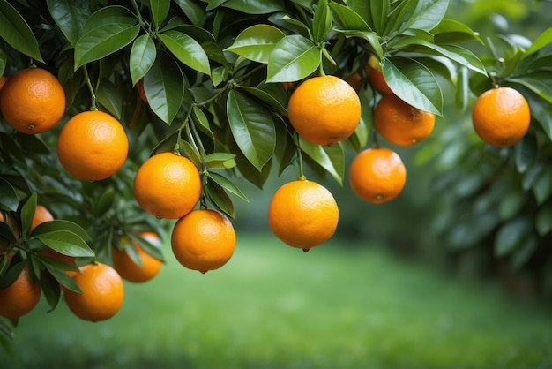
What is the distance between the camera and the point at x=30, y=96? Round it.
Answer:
Approx. 84 cm
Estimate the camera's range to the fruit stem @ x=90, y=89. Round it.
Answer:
Approx. 86 cm
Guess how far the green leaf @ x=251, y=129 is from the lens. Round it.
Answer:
Approx. 86 cm
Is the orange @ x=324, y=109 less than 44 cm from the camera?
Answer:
No
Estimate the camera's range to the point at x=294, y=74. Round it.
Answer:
Approx. 81 cm
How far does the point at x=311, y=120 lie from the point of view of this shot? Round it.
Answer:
Approx. 82 cm
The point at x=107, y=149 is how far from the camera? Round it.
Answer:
Approx. 84 cm
